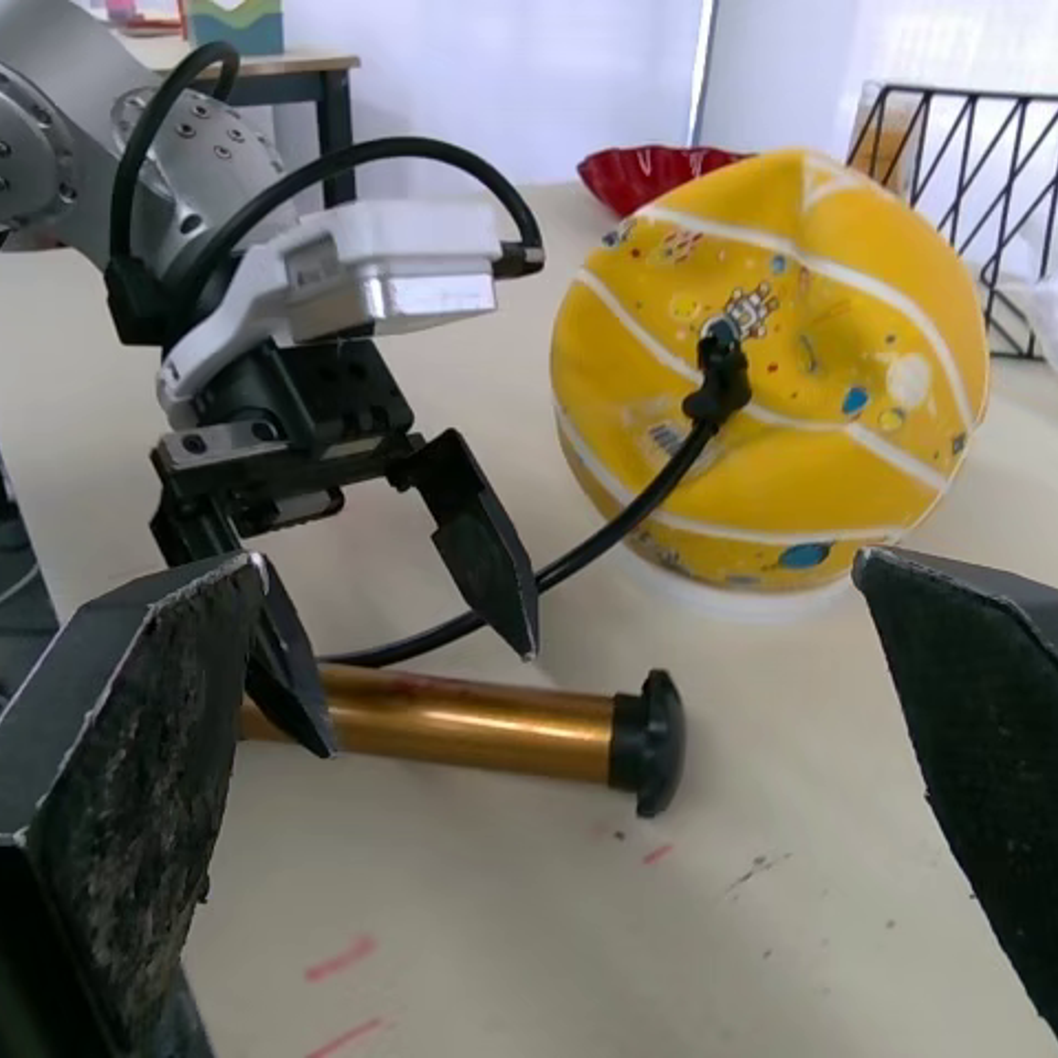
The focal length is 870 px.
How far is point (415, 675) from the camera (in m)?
0.295
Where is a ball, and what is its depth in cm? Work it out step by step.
Pixel: (792, 364)
Edge pixels: (595, 503), (946, 240)
Apparent size = sqrt((946 - 595)^2 + (503 - 240)^2) = 439 px
Actual size: about 16.3 cm
Depth = focal length * actual size / apparent size = 870 * 16.3 / 439 = 32.3 cm
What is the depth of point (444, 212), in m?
0.204
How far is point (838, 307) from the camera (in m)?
0.309
